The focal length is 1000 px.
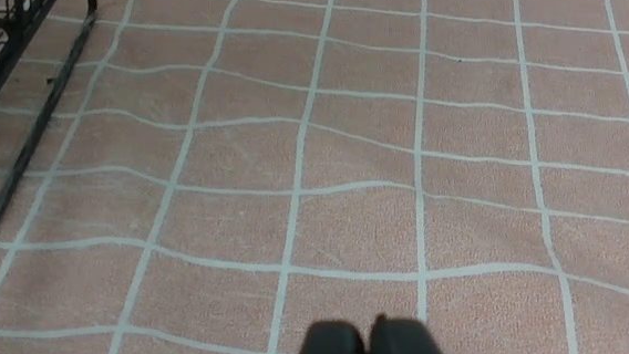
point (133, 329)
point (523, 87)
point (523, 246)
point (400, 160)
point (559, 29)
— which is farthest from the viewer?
point (559, 29)

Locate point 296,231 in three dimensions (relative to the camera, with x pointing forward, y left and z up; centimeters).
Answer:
(37.0, 0.7, -2.0)

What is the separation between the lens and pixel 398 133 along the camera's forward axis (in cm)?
42.6

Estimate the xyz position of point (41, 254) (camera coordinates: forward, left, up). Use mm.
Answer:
(354, 95, -27)

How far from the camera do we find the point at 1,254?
1.160 ft

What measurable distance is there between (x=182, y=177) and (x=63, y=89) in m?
0.085

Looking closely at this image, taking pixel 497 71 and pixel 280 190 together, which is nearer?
pixel 280 190

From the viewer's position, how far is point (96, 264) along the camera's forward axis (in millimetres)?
351

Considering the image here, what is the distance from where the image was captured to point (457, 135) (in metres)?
0.426

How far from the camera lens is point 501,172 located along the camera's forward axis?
40.6 cm

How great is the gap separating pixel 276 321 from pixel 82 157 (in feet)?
0.391

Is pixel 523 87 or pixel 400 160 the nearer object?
pixel 400 160

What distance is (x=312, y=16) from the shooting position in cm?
50.5

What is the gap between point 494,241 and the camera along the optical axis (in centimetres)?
37.0

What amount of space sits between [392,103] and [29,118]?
155mm

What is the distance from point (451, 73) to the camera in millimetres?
467

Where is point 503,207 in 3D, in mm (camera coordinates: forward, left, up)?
(387, -73, -12)

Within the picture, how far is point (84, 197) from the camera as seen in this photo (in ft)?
1.250

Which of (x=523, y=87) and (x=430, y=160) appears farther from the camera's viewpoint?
(x=523, y=87)

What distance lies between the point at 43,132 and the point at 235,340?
0.142m

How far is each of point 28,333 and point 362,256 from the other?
116 millimetres

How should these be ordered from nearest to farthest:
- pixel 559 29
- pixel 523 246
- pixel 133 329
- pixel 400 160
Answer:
1. pixel 133 329
2. pixel 523 246
3. pixel 400 160
4. pixel 559 29

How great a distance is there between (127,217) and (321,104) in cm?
10.9
